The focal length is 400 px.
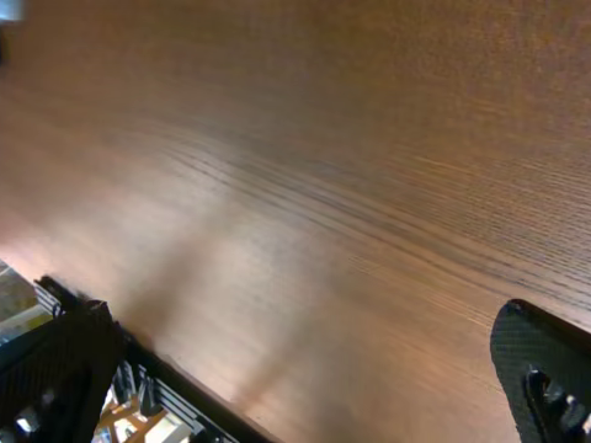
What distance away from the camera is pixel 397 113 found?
0.239m

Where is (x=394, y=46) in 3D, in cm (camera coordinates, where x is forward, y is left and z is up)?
(22.6, -5.7, 10.0)

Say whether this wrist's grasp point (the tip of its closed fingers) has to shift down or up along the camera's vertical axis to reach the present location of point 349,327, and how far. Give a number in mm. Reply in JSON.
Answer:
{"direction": "down", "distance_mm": 53}

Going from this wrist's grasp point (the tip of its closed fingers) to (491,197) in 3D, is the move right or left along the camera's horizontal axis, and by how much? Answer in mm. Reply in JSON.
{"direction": "right", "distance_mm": 110}

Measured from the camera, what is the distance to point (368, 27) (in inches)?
9.10

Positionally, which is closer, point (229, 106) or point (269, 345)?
point (229, 106)

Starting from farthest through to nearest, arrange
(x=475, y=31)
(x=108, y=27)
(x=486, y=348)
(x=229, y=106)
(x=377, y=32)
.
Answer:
(x=108, y=27)
(x=229, y=106)
(x=486, y=348)
(x=377, y=32)
(x=475, y=31)

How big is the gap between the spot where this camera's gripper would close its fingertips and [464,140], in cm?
17.7

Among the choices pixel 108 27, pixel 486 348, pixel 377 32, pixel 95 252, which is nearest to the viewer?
pixel 377 32

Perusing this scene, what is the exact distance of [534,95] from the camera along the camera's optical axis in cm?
19.4

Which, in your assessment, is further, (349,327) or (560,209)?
(349,327)

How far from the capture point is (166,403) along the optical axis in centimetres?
56.8

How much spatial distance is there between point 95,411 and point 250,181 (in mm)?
259

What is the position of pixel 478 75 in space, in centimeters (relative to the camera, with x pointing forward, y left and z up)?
(20.6, -9.6, 7.7)

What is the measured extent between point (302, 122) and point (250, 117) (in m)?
0.049

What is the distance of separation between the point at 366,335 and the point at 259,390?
0.618 feet

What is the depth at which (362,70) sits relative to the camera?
243 mm

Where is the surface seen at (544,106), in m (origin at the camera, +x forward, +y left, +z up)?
(0.193, -0.124, 0.057)

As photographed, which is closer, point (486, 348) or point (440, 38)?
point (440, 38)

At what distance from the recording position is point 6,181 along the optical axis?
690 mm

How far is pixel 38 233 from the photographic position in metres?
0.693

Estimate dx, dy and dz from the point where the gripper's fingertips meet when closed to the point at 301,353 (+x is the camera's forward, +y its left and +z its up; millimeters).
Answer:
(283, -3, -91)

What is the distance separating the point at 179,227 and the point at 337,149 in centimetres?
22.0

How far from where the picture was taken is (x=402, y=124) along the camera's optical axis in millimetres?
240

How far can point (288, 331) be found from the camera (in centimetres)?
37.6

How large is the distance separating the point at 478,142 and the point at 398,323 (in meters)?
0.144

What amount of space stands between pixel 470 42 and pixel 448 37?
1.2cm
